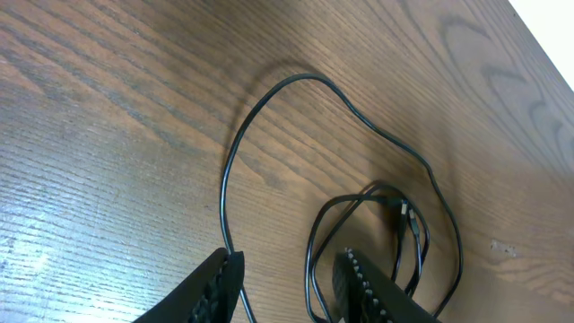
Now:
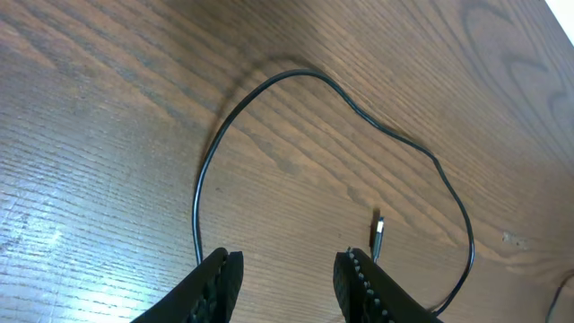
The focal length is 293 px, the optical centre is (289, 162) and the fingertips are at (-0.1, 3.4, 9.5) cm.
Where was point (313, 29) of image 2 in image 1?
[297, 48]
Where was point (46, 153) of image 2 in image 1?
[33, 177]
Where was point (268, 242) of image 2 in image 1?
[257, 258]
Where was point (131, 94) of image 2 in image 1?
[119, 117]
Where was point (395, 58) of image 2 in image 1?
[379, 75]
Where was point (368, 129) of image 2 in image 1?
[354, 143]
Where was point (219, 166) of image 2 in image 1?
[207, 184]
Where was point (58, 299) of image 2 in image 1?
out of view
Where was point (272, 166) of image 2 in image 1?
[260, 182]
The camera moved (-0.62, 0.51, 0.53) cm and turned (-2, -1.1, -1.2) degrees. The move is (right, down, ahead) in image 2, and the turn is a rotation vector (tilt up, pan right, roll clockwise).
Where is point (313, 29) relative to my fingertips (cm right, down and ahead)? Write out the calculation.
In image 1: (297, 48)
Lens distortion: small
Corrected for the turn = (297, 48) rotated by (2, 1.1, 1.2) degrees = (305, 36)
Shift in x = 305 - 313 = -8 px, too small to triangulate
Estimated depth ≈ 24.4 cm
Right of the camera = (x - centre x) · depth / focal length = (313 - 289) · 24.4 / 293 = 2.0 cm
Down from the camera = (y - centre y) · depth / focal length = (29 - 162) · 24.4 / 293 = -11.1 cm
Offset = (right, down, depth) - fingertips = (2.0, -11.1, 24.4) - (-0.1, 3.4, 9.5) = (2.1, -14.5, 14.9) cm
Is that point where the fingertips would close? no
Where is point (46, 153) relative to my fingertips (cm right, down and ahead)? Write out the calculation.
In image 1: (33, 177)
Lens distortion: small
Corrected for the turn = (33, 177) rotated by (2, 1.1, 1.2) degrees = (43, 161)
Shift in y = 161 - 153 = 8 px, too small to triangulate
Estimated depth ≈ 17.8 cm
Right of the camera ≈ -15.0 cm
Down from the camera ≈ -0.5 cm
Offset = (right, down, depth) - fingertips = (-15.0, -0.5, 17.8) - (-0.1, 3.4, 9.5) = (-14.9, -3.9, 8.3) cm
Is that point where the fingertips would close? no
